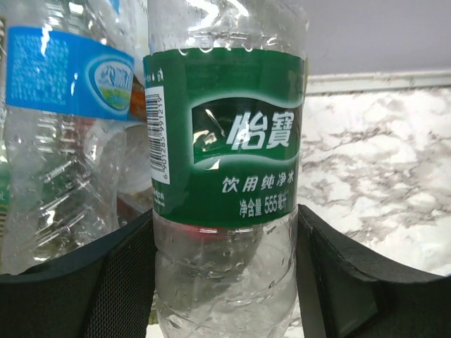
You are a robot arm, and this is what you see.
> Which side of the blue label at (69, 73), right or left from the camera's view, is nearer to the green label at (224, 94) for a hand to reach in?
Right.
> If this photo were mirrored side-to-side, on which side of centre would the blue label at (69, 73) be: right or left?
Right.
